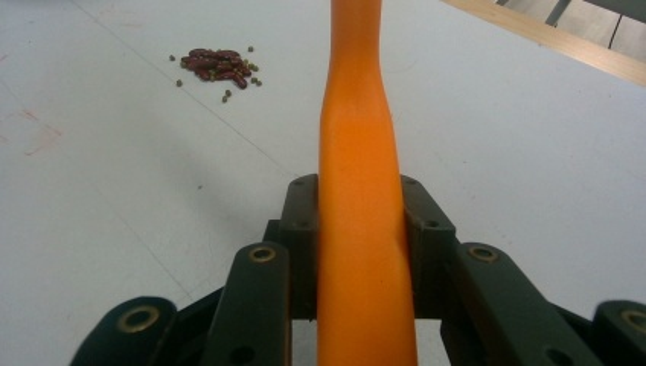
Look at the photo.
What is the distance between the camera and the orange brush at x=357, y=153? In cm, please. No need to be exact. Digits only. 10
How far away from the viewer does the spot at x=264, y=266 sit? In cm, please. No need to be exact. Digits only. 7
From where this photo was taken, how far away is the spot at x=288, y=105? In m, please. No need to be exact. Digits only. 0.26
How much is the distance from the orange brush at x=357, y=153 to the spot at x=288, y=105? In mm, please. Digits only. 174
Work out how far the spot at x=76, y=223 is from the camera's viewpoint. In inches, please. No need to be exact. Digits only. 7
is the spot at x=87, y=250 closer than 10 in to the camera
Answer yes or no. Yes.
